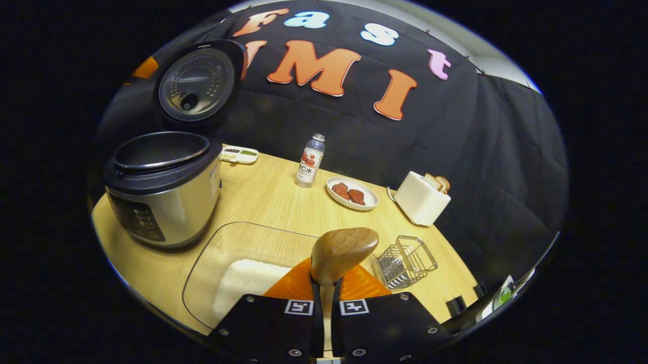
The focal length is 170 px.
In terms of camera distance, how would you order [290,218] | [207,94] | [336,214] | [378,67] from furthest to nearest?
[378,67]
[336,214]
[290,218]
[207,94]

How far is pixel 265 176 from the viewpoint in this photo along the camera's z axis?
0.525m

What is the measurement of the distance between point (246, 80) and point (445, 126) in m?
1.040

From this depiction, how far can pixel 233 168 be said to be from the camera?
0.504 m

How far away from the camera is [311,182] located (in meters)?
0.531

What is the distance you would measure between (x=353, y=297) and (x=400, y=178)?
837mm

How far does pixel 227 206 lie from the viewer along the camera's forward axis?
1.077ft

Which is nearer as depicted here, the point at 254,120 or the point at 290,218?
the point at 290,218

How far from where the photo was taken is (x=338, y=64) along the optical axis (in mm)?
517

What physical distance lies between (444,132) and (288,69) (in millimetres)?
866

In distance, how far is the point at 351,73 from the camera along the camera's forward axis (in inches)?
21.42

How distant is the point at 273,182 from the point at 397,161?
23.85 inches

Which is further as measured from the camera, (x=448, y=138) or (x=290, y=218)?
(x=448, y=138)

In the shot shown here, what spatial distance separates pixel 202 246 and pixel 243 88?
731 millimetres

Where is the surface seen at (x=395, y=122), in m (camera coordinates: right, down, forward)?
(0.331, -0.338, 0.665)

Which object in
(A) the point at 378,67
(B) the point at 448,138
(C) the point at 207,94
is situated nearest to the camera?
(C) the point at 207,94

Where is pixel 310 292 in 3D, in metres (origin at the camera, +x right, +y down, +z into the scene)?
(-0.010, 0.076, 0.080)

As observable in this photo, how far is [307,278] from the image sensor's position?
9.7cm

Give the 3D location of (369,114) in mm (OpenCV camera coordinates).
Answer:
(200, -366, 648)

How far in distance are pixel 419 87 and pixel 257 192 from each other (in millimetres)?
882

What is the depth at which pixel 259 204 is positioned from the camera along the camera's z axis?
378 millimetres

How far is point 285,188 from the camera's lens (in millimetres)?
494

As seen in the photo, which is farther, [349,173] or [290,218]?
[349,173]
